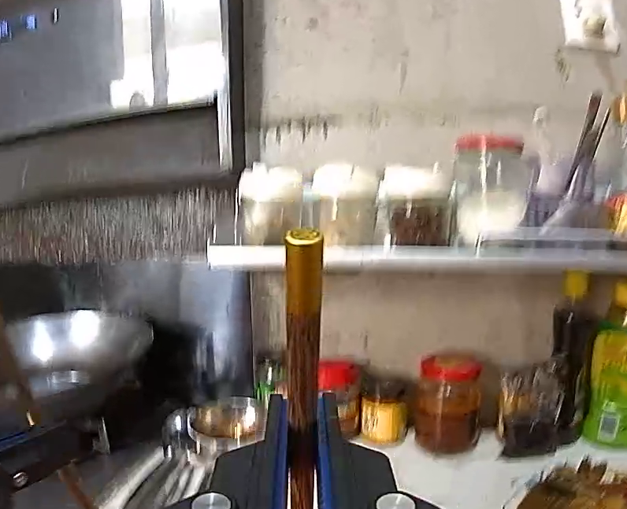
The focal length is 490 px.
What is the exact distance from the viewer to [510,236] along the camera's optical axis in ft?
1.735

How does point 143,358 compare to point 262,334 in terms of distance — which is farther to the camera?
point 262,334

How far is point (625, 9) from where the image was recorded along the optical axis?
0.551m

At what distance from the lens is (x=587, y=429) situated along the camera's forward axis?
0.603 m

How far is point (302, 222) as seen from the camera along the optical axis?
62.7 cm

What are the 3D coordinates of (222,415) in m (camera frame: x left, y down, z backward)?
(0.128, 0.227, -0.651)

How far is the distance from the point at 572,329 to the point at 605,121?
28.3 cm

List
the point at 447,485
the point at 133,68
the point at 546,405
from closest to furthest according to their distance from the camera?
the point at 447,485
the point at 546,405
the point at 133,68

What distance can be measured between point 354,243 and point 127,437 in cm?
43.7

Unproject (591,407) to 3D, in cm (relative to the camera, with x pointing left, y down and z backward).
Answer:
(-41.0, 21.6, -60.3)

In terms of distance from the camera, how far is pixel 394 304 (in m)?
0.693

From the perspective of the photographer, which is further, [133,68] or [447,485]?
[133,68]

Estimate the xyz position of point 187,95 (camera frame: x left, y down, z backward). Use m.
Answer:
(0.178, -0.229, -0.652)

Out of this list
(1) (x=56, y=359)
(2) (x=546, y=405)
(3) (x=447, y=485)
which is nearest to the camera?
(3) (x=447, y=485)

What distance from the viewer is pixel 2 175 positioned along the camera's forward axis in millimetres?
764

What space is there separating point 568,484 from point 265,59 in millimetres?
694

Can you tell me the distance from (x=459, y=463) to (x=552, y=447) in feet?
0.461

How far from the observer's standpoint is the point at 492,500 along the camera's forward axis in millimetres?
504

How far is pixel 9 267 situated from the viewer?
0.830 metres

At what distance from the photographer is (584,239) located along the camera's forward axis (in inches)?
20.50

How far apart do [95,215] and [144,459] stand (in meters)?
0.413

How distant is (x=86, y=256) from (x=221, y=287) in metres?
0.266

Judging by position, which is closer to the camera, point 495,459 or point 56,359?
point 495,459
